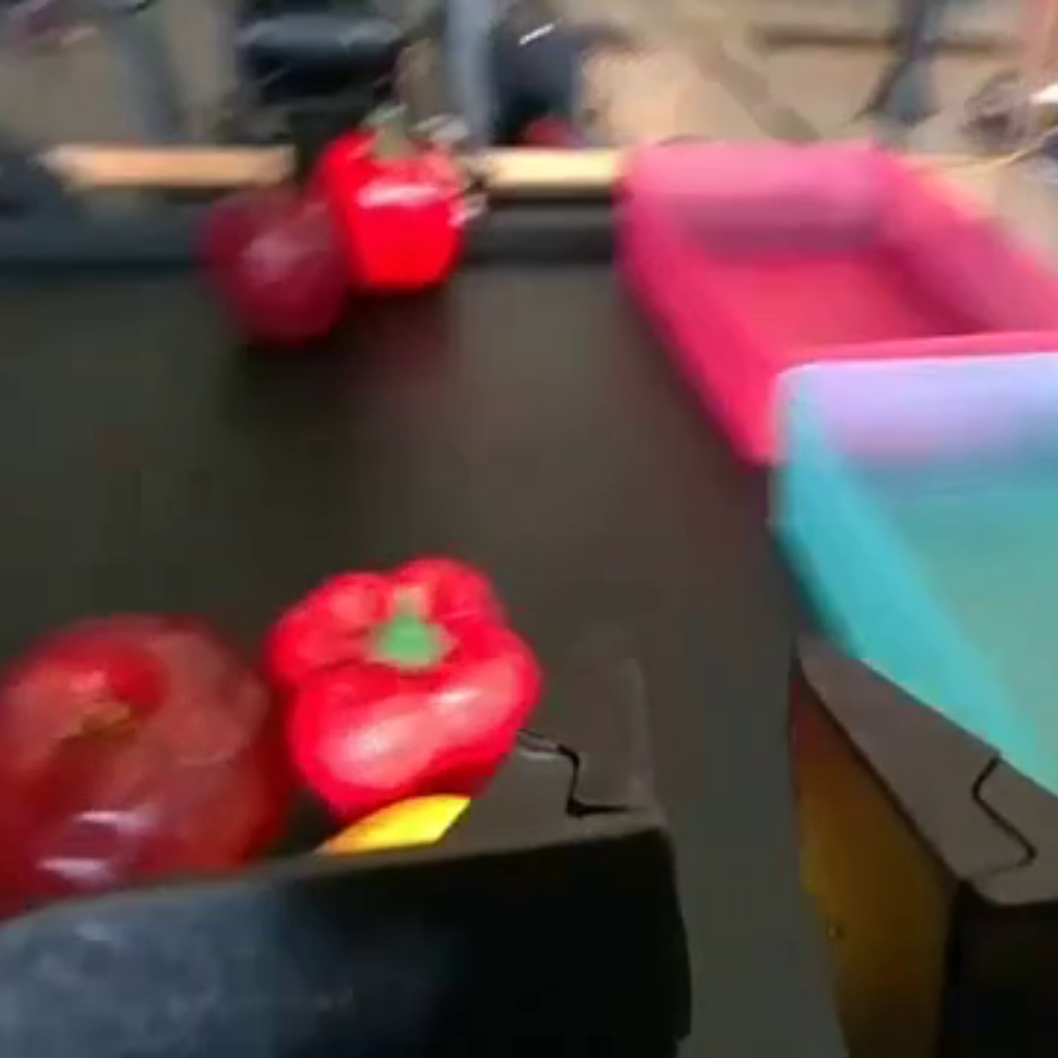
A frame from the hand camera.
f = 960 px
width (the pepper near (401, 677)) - 6.5cm
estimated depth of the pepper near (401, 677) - 24.7cm
